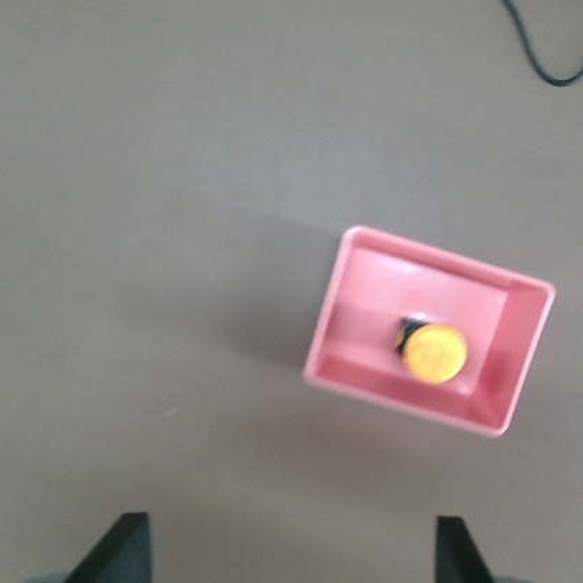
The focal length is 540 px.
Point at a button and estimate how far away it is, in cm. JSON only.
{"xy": [434, 353], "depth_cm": 34.9}
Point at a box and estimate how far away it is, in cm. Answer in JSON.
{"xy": [351, 329], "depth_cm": 43.5}
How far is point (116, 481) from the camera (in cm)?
45.6
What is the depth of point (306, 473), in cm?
45.3
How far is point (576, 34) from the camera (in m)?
0.399
